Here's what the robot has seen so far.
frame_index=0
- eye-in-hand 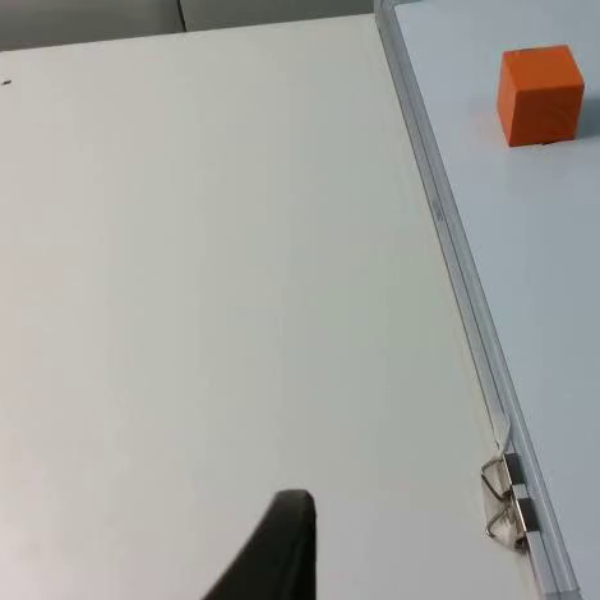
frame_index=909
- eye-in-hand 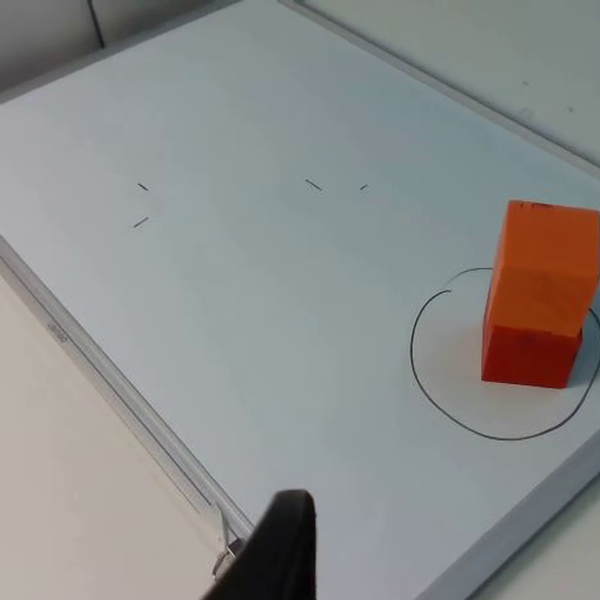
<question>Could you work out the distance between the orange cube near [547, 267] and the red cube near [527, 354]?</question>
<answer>6.9 cm</answer>
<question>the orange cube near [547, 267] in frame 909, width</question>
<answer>5.2 cm</answer>
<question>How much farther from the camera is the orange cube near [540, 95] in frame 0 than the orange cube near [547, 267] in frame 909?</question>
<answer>15.2 cm</answer>
